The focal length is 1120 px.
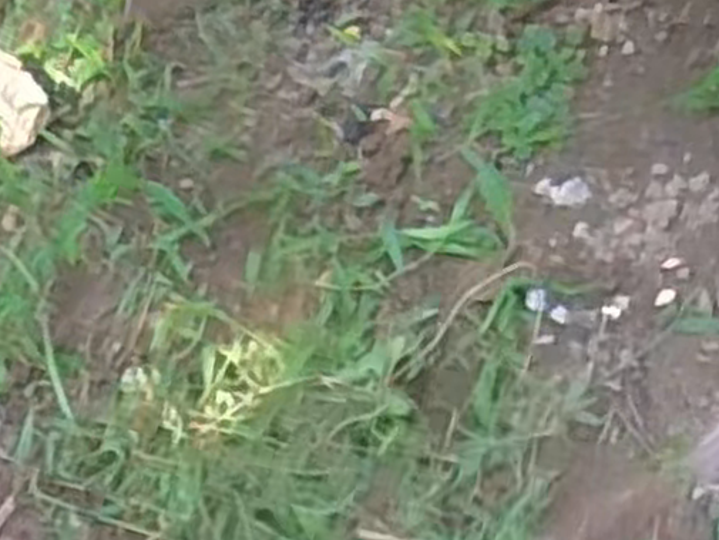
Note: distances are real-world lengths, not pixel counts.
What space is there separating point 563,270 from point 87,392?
1.104ft

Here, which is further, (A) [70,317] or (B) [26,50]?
(B) [26,50]

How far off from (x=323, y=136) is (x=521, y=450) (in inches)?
14.45

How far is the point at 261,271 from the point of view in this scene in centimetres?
82.4

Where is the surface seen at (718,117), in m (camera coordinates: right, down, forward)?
(0.270, -0.114, 0.825)

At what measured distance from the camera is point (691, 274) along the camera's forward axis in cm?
73.4

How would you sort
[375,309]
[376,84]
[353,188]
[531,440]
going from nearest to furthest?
1. [531,440]
2. [375,309]
3. [353,188]
4. [376,84]

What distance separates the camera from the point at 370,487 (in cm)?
68.8

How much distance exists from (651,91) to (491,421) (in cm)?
33.7

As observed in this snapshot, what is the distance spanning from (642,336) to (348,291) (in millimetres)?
208

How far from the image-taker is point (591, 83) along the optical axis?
3.017ft

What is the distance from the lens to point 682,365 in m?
0.695

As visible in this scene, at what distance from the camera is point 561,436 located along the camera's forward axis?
2.261ft

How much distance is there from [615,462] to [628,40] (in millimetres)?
416

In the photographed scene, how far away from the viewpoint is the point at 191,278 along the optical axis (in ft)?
2.693

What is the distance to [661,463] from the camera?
2.189 ft

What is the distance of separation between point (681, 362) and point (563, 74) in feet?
1.011

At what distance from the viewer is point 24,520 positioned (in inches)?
28.31

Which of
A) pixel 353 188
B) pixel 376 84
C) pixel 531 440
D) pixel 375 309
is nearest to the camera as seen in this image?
pixel 531 440

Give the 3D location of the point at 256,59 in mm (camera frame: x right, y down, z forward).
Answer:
(-95, -196, 1038)

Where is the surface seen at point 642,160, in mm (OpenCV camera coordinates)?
(215, -83, 836)

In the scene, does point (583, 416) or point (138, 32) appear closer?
point (583, 416)

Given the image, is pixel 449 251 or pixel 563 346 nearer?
pixel 563 346
